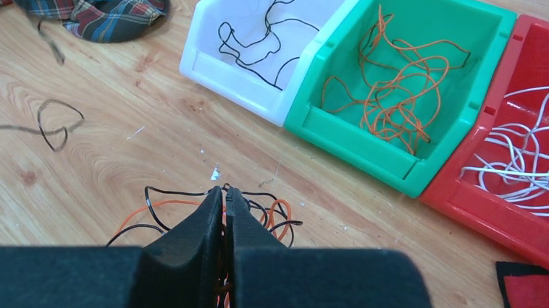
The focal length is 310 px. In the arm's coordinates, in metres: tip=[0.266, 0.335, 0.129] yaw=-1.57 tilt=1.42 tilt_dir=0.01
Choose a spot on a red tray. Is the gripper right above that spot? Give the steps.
Red tray: at (505, 222)
Going straight down, the gripper lands at: (235, 256)
Gap right in the image ~ 0.191 m
Gap up in the image ~ 0.014 m
Image right, in the arm's axes = (cos(yaw), sin(yaw)) = (cos(-1.57), sin(-1.57)) = (0.001, -1.000)
Image up, in the arm's axes = (-sin(yaw), cos(yaw)) = (1.000, 0.001)
Move = gap right * image right + gap up * image up = 0.191 * (0.001, -1.000) + 0.014 * (1.000, 0.001) = (0.014, -0.191) m
New position = tip + move = (0.266, 0.335) + (0.014, -0.191) = (0.280, 0.144) m
Distance to move = sqrt(0.014**2 + (-0.191)**2) = 0.192 m
Lined up (within 0.02 m)? 0.192 >= 0.02, so no
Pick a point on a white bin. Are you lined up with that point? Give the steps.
White bin: at (236, 4)
Going straight down, the gripper lands at: (235, 256)
Gap right in the image ~ 0.001 m
Gap up in the image ~ 0.234 m
Image right, in the arm's axes = (cos(yaw), sin(yaw)) = (cos(-1.57), sin(-1.57)) = (0.001, -1.000)
Image up, in the arm's axes = (-sin(yaw), cos(yaw)) = (1.000, 0.001)
Move = gap right * image right + gap up * image up = 0.001 * (0.001, -1.000) + 0.234 * (1.000, 0.001) = (0.234, -0.001) m
New position = tip + move = (0.266, 0.335) + (0.234, -0.001) = (0.500, 0.334) m
Distance to move = sqrt(0.234**2 + (-0.001)**2) = 0.234 m
Lined up (within 0.02 m)? 0.234 >= 0.02, so no
